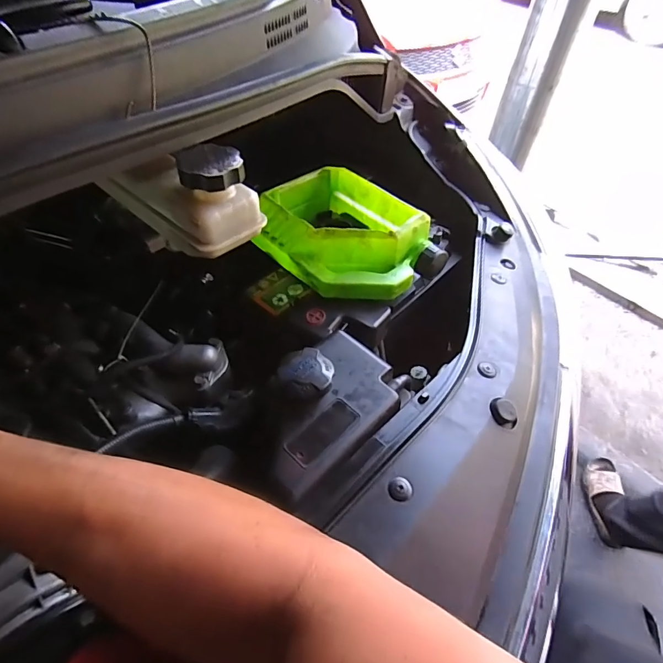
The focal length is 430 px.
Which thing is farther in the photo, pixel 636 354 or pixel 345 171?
pixel 636 354

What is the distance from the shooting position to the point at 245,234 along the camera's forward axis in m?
0.43

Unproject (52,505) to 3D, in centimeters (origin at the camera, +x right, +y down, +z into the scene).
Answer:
(-15.6, 9.7, 23.9)

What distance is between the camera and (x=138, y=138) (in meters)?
0.36

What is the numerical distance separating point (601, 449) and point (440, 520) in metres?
1.58

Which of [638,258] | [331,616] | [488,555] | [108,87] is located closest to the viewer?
[331,616]

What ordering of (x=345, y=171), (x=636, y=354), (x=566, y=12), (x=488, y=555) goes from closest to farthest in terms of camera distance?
(x=488, y=555)
(x=345, y=171)
(x=566, y=12)
(x=636, y=354)

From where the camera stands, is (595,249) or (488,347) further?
(595,249)

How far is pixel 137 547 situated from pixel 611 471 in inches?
67.53

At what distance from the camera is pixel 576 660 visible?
53.3cm

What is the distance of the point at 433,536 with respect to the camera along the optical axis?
0.32 m

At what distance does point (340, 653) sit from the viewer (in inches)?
6.90

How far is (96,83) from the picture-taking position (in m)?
0.36

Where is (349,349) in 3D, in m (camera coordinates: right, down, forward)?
(0.018, 0.018, 0.419)

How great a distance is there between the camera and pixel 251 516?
23.8 centimetres

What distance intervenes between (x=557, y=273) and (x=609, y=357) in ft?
1.62

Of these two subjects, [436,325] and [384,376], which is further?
[436,325]

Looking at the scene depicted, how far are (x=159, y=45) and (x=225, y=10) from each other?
0.390ft

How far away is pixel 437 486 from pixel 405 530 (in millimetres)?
44

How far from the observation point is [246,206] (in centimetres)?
41.9

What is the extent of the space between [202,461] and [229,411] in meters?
0.06

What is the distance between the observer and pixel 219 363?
19.95 inches

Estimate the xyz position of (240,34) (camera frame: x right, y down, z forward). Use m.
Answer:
(-0.098, -0.319, 0.458)
